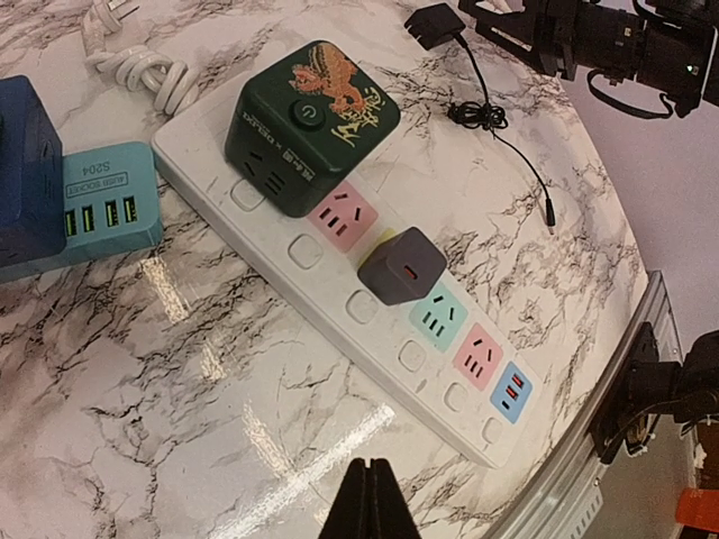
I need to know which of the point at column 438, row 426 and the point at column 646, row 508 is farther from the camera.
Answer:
The point at column 646, row 508
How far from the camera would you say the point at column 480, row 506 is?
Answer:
0.253m
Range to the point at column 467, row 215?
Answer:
0.290m
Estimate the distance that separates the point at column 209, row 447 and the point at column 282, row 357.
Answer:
0.066m
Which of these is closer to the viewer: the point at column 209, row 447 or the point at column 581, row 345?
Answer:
The point at column 209, row 447
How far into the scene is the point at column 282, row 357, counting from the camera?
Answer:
0.208m
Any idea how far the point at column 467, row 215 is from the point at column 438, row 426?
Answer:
0.161m
